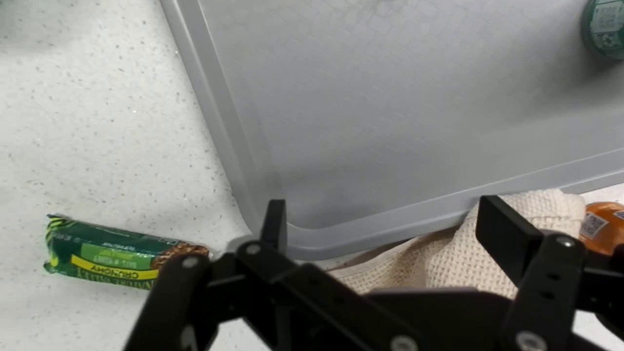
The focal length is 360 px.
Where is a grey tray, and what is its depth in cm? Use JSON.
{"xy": [393, 107], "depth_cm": 26.5}
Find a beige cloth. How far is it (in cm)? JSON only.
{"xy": [442, 259], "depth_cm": 25.0}
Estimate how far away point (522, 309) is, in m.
0.08
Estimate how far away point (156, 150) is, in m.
0.28
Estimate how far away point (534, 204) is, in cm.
23.8
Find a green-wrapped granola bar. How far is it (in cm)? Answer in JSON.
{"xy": [98, 254], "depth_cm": 27.2}
